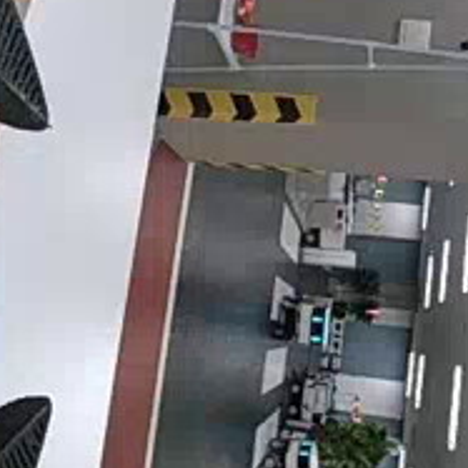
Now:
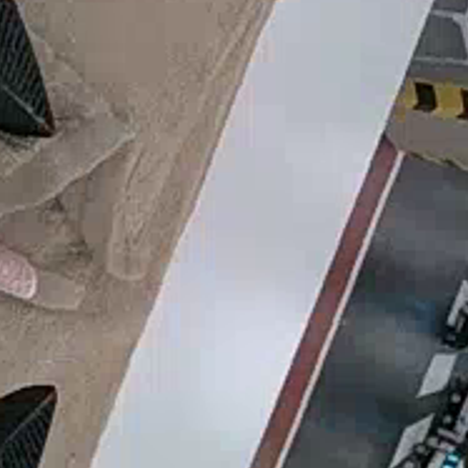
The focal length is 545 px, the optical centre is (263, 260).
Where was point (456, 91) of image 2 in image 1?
[226, 95]
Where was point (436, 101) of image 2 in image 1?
[211, 107]
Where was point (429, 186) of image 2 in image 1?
[224, 195]
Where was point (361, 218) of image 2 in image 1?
[167, 233]
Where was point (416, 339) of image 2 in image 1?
[247, 341]
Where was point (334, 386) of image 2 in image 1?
[179, 404]
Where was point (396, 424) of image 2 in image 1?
[247, 427]
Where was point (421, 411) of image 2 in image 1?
[267, 408]
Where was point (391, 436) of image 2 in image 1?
[246, 440]
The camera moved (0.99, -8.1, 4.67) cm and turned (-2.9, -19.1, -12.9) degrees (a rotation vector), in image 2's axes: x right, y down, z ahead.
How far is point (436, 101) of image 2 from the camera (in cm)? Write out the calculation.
In image 1: (211, 107)
Lens distortion: small
Corrected for the turn = (211, 107) rotated by (2.9, 19.1, 12.9) degrees = (436, 84)
Parallax in y = 84 - 101 = -17 px
Pixels from centre = 84 - 260 = -176 px
Depth = (focal length * move down - pixels from centre * move ahead) / parallax = (545 * (-8.1) - (-176) * 4.67) / (-17) = (-4414.5 - (-821.92)) / (-17) = -3592.58 / (-17) = 211.3 cm
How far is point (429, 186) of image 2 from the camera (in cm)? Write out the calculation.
In image 1: (224, 195)
Lens distortion: small
Corrected for the turn = (224, 195) rotated by (2.9, 19.1, 12.9) degrees = (428, 178)
Parallax in y = 178 - 186 = -8 px, too small to triangulate
Depth by eye ~ 388.1 cm
